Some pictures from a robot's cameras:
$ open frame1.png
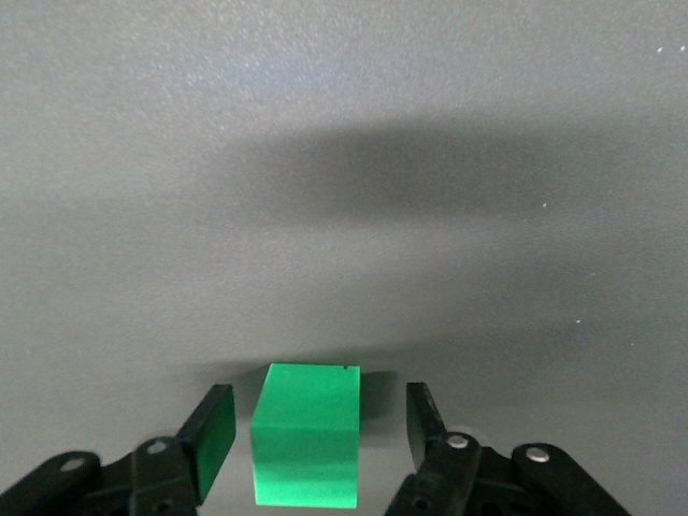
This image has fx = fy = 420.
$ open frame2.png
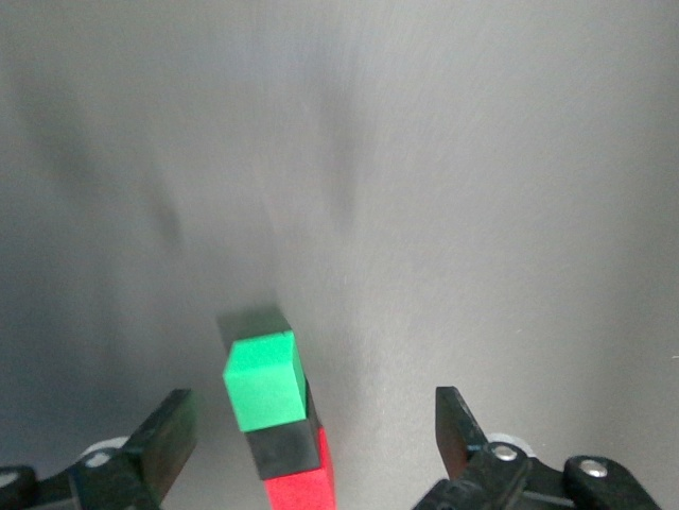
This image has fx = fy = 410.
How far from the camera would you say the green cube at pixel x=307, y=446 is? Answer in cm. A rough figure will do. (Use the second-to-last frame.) 13 centimetres.
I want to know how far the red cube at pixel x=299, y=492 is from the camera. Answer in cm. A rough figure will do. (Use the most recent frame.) 23 centimetres.
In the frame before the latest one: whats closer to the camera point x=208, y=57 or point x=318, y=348 Point x=208, y=57.
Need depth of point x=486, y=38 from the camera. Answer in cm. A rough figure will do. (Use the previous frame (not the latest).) 12 centimetres.
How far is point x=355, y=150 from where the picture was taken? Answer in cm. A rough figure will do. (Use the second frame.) 22 centimetres.
